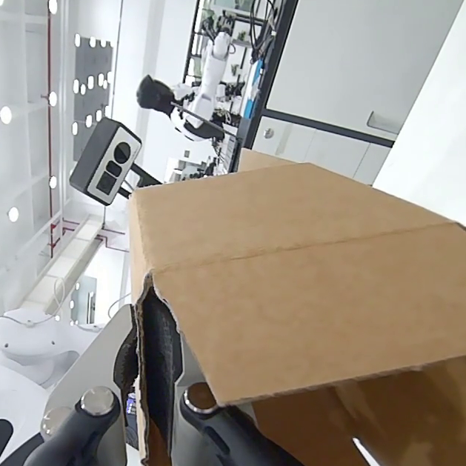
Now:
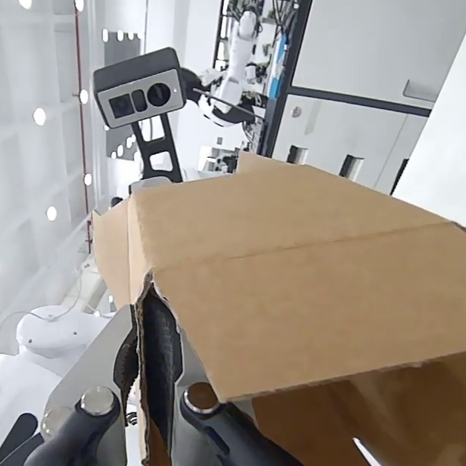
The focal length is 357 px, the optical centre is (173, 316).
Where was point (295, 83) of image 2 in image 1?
[269, 106]
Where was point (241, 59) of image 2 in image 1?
[214, 78]
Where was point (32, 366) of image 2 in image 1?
[5, 371]
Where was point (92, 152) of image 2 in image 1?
[59, 155]
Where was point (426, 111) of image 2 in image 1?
[388, 142]
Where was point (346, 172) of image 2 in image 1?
hidden
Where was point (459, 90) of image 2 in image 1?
[421, 125]
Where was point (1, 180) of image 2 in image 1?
out of view
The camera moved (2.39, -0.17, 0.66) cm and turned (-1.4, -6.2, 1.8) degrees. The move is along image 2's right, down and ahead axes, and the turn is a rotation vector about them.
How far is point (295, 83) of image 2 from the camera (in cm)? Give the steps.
Match in image 1: (269, 106)
Lens distortion: too large to triangulate
Depth ≈ 75.3 cm
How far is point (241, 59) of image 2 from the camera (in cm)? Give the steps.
Match in image 1: (214, 78)
Lens distortion: too large to triangulate
Depth ≈ 172.6 cm
